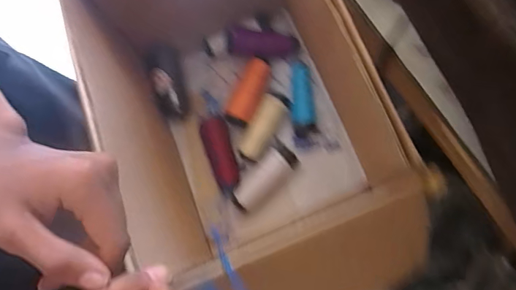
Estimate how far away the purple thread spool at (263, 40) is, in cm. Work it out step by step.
Edges: (227, 40), (299, 48)
Physical span ≈ 12.1 cm
Span in pixels = sqrt((299 - 227)^2 + (48 - 40)^2) = 72 px
Focal length ≈ 410 px
Distance from the camera = focal length * physical span / span in pixels = 410 * 12.1 / 72 = 68.9 cm
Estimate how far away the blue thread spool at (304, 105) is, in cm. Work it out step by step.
Edges: (297, 59), (306, 141)
Physical span ≈ 13.5 cm
Span in pixels = sqrt((306 - 297)^2 + (141 - 59)^2) = 82 px
Distance from the camera = focal length * physical span / span in pixels = 410 * 13.5 / 82 = 67.5 cm
